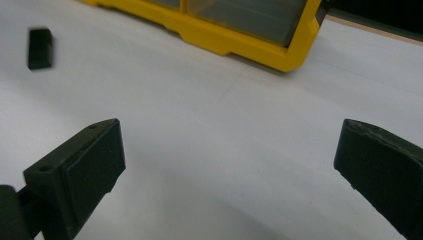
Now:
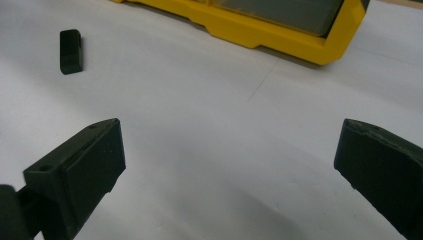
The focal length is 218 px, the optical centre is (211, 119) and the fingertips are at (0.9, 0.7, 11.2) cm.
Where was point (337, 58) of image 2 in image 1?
[298, 66]
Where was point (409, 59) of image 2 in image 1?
[358, 71]
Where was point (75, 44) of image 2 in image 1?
[45, 42]
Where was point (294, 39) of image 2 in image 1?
[261, 47]
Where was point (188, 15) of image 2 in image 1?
[163, 22]
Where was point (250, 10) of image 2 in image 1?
[222, 20]
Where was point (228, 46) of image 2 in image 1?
[201, 52]
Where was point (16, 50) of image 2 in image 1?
out of view
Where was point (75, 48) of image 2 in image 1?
[45, 45]
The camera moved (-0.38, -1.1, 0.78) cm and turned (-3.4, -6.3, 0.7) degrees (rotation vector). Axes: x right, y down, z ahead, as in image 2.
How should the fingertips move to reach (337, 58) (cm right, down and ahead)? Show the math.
Match in image 1: (298, 66)
Lens distortion: small
Corrected for the turn = (298, 66) rotated by (3.4, 6.3, -0.7) degrees = (328, 48)
Shift in y = 48 − 58 = -10 px
Pixels from centre = 48 − 119 = -71 px
Depth = (focal length × move down − pixels from centre × move ahead) ÷ shift = (218 × (-1.1) − (-71) × 0.78) ÷ (-10) = (-239.8 − (-55.38)) ÷ (-10) = -184.42 ÷ (-10) = 18.4 cm
Right of the camera ≈ 10.8 cm
Down from the camera ≈ -5.3 cm
Offset = (right, down, depth) − fingertips = (10.8, -5.3, 18.4) − (0.9, 0.7, 11.2) = (9.9, -6.0, 7.2) cm
If I closed now, would that point be between the fingertips? no
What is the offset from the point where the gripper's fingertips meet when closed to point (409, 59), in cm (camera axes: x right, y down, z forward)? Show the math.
Match in image 1: (358, 71)
Lens distortion: small
Corrected for the turn = (358, 71) rotated by (3.4, 6.3, -0.7) degrees = (398, 50)
Shift in x = 398 − 409 = -11 px
Pixels from centre = 398 − 211 = 187 px
Depth = (focal length × move right − pixels from centre × move ahead) ÷ shift = (218 × (-0.38) − 187 × 0.78) ÷ (-11) = (-82.84 − 145.86) ÷ (-11) = -228.7 ÷ (-11) = 20.8 cm
Right of the camera ≈ 19.2 cm
Down from the camera ≈ -5.8 cm
Offset = (right, down, depth) − fingertips = (19.2, -5.8, 20.8) − (0.9, 0.7, 11.2) = (18.3, -6.5, 9.6) cm
If I closed now, would that point be between the fingertips? no
